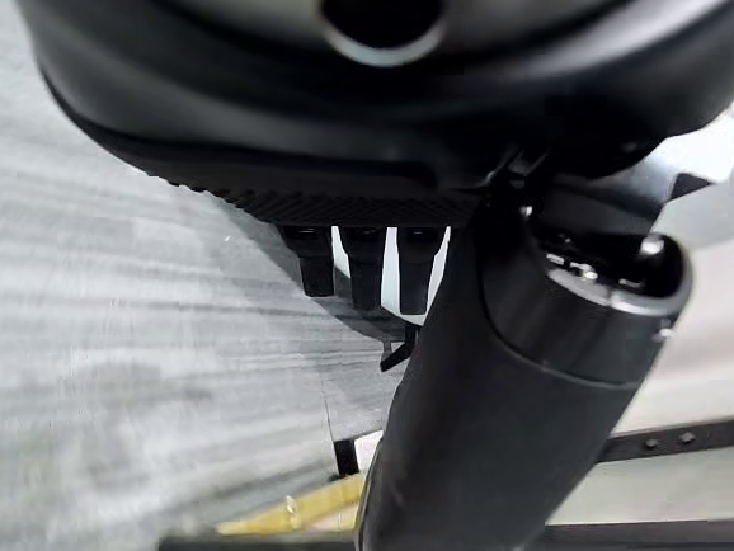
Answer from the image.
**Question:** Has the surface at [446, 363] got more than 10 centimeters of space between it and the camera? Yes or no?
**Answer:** no

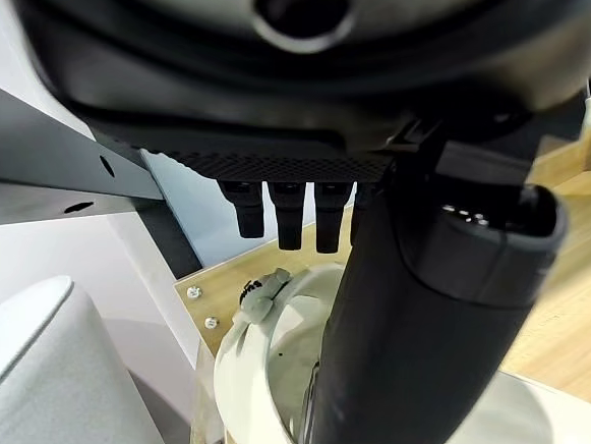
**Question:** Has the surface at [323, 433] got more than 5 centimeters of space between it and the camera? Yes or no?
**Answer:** yes

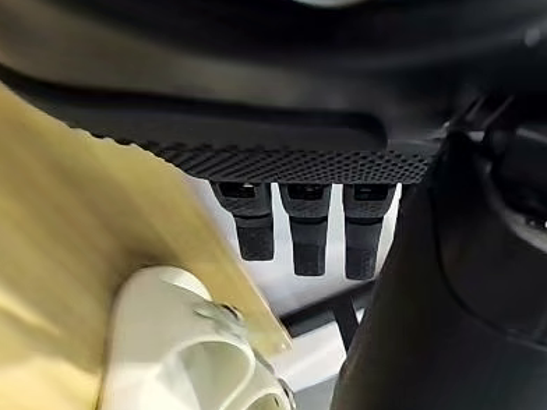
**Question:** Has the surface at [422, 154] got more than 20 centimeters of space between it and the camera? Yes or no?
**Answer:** no

